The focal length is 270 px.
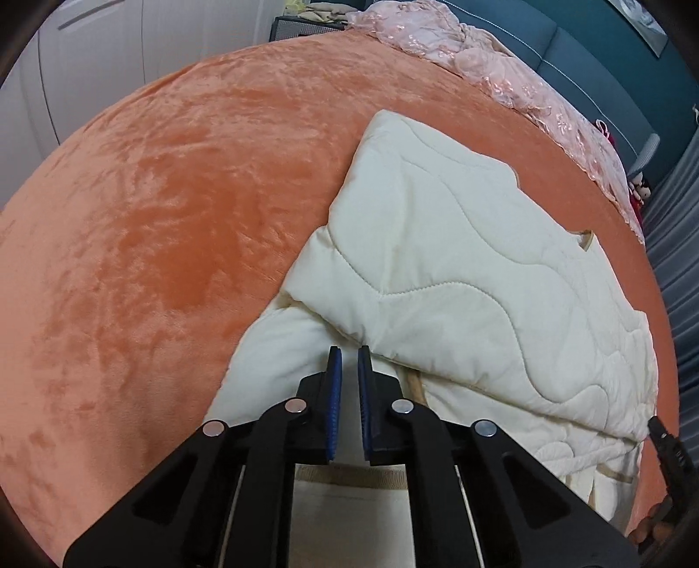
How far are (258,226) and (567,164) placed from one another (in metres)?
0.952

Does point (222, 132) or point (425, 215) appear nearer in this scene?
point (425, 215)

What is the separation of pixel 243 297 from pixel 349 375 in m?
0.071

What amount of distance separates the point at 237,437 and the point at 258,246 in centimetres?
11.7

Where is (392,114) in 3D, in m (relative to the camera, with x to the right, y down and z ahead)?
(0.038, -0.149, 0.203)

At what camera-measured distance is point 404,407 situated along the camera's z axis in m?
0.075

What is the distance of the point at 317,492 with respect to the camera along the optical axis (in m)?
0.096

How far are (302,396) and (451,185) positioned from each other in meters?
0.158

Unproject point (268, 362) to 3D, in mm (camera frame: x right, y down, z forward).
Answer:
(-38, 37, 118)

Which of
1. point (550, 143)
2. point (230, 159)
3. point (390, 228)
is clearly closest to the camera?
point (390, 228)

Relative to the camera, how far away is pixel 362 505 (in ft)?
0.315

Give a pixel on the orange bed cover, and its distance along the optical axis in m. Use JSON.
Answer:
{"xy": [174, 209], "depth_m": 0.151}

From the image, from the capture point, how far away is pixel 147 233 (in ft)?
0.450

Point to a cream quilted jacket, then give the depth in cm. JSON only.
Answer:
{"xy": [459, 279], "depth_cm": 13.0}

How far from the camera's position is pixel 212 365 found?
0.118m

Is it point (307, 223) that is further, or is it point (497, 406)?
point (307, 223)

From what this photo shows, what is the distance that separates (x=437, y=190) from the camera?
15.9cm

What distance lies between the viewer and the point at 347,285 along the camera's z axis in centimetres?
12.4

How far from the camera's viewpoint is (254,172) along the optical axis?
7.36 inches
